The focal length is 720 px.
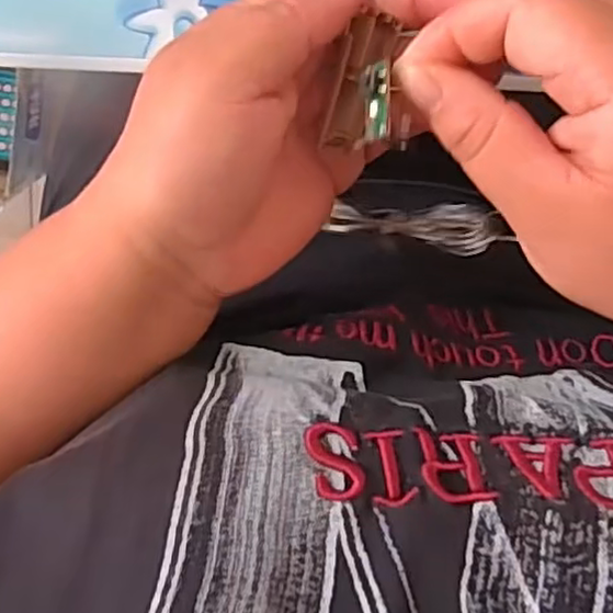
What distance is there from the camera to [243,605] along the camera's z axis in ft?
0.562

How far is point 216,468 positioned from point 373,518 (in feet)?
0.131

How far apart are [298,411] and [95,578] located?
63 mm

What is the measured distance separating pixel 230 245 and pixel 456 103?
0.078 metres

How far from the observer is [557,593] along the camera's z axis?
0.595ft

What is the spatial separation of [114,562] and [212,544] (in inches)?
0.90

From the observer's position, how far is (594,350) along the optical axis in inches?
10.52

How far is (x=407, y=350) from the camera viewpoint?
253 mm

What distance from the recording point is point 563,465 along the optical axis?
0.667 ft

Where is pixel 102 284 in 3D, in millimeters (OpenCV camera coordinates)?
(-59, -8, 207)

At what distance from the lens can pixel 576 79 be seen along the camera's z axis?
170 millimetres

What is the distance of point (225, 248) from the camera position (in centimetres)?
21.5

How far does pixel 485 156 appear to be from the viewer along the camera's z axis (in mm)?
192

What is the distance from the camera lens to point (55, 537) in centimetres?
18.9

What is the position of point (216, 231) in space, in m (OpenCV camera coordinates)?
(-0.026, -0.023, 0.207)

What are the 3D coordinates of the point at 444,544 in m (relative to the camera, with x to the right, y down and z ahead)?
(0.031, 0.051, 0.186)
